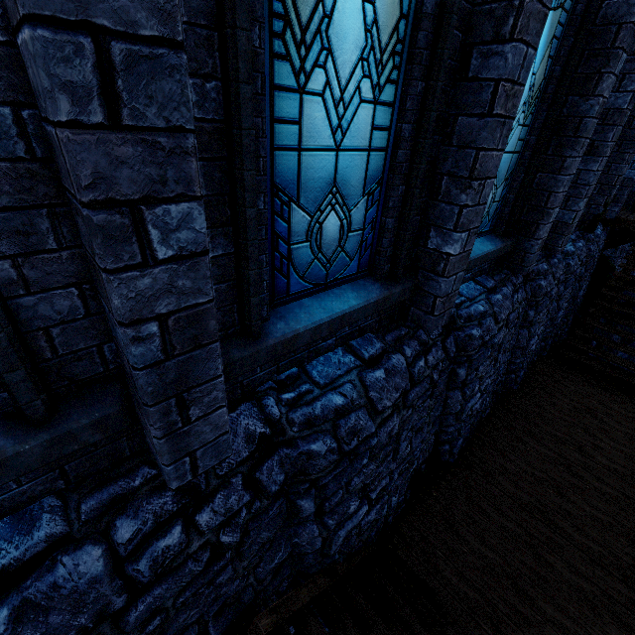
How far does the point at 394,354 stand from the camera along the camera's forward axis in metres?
3.50

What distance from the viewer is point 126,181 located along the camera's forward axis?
113 cm

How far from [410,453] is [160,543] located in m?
3.37

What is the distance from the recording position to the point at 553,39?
373 centimetres

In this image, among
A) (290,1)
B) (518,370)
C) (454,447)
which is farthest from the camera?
(518,370)

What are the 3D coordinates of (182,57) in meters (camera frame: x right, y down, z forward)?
(-0.46, -0.89, 1.09)

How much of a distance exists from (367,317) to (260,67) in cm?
240

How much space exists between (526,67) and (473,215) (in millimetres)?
1192

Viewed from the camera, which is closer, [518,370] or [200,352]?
[200,352]

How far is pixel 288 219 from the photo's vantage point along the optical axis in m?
2.30

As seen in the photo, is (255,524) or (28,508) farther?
(255,524)

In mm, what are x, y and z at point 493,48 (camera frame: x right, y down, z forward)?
(1389, -2124, 2504)

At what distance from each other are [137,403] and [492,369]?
5.83 m

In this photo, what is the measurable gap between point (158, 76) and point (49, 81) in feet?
1.02

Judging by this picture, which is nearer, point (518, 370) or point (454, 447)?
point (454, 447)

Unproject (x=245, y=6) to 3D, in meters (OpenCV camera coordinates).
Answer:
(-0.32, -1.39, 1.42)

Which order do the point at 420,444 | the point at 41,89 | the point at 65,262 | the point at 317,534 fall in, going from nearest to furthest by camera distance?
the point at 41,89 → the point at 65,262 → the point at 317,534 → the point at 420,444

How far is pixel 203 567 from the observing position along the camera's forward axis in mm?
2264

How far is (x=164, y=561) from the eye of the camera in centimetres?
205

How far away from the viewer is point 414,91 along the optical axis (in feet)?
8.14

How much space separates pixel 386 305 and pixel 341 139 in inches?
63.8

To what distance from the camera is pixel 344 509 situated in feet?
11.1

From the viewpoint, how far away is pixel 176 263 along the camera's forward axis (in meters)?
1.38
